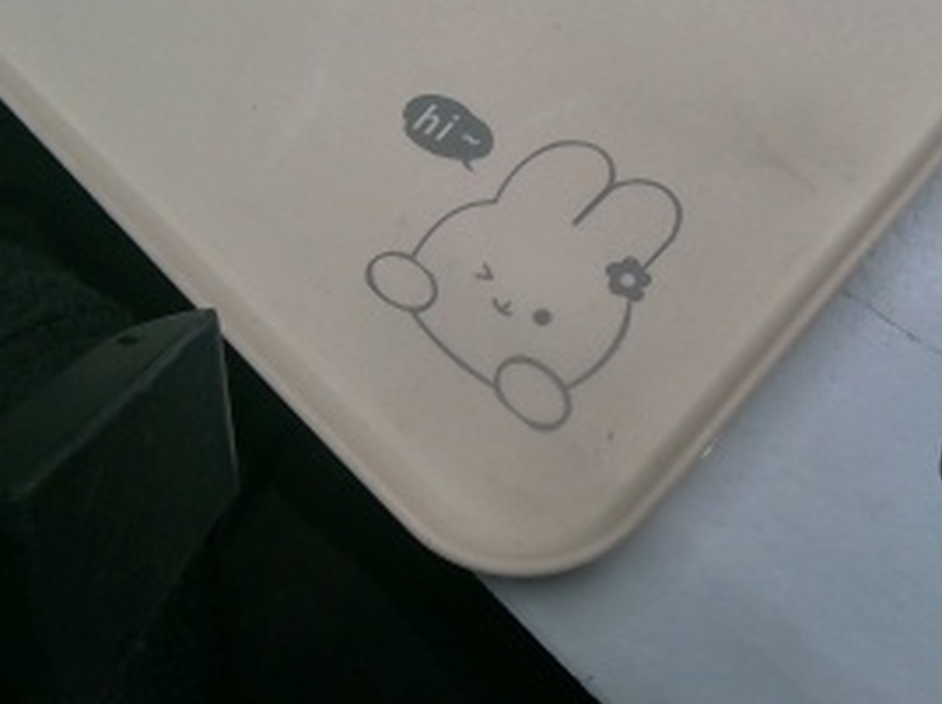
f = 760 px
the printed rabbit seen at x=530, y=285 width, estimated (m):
0.07
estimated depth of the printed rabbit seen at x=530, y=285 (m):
0.20
